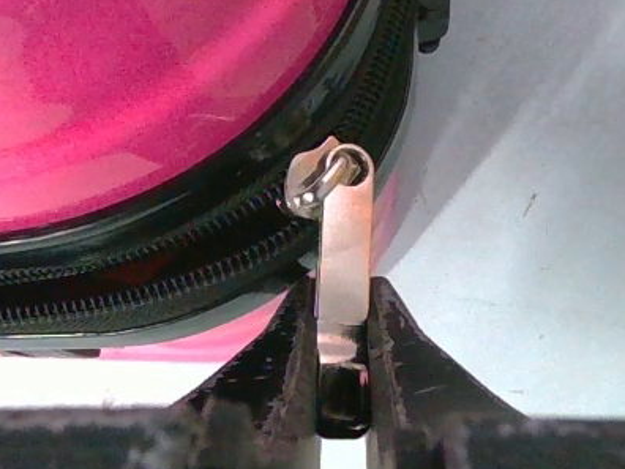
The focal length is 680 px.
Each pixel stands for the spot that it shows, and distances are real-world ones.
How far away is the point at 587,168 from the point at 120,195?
0.178 metres

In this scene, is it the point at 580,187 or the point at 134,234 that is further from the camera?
the point at 580,187

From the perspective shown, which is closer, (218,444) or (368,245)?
(218,444)

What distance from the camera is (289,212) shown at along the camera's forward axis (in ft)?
0.454

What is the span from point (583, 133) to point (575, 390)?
0.095 metres

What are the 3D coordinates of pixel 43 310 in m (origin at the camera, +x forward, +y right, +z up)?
(0.146, -0.056, -0.016)

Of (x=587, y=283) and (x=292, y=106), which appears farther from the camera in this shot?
(x=587, y=283)

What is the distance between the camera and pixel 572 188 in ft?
0.800

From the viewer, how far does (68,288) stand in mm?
145

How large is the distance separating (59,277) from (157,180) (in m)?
0.031

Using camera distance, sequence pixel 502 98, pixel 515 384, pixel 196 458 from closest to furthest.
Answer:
1. pixel 196 458
2. pixel 515 384
3. pixel 502 98

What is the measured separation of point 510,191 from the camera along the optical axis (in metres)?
0.247

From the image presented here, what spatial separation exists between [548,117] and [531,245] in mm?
52

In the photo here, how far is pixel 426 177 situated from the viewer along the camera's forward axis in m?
0.253

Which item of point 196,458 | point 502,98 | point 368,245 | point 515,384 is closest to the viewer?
point 196,458

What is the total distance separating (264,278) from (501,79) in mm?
160

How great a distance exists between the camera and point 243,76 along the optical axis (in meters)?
0.131

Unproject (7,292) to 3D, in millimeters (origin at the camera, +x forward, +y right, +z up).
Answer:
(147, -64, -12)

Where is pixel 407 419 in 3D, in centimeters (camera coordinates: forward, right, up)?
(7.5, 1.1, -2.0)

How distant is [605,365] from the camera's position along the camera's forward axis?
0.223 metres

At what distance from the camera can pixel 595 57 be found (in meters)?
0.259

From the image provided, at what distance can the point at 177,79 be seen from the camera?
0.413 feet

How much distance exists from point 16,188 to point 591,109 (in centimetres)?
20.6
